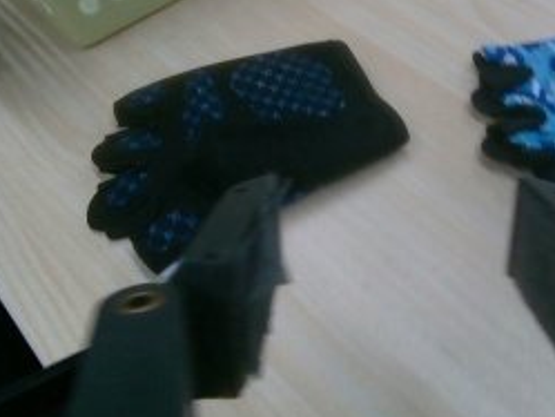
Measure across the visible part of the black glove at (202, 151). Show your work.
True span ≈ 12.7 cm
Edges: (88, 210), (362, 71)
Span in pixels = √((362 - 88)² + (210 - 71)²) = 307 px
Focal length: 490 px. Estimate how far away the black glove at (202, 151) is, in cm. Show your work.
Distance from the camera = focal length × true span / span in pixels = 490 × 12.7 / 307 = 20.3 cm
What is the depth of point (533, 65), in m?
0.219
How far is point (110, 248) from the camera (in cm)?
18.2
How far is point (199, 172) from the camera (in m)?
0.184
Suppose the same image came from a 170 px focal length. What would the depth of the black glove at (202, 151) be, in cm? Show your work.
Distance from the camera = focal length × true span / span in pixels = 170 × 12.7 / 307 = 7.0 cm
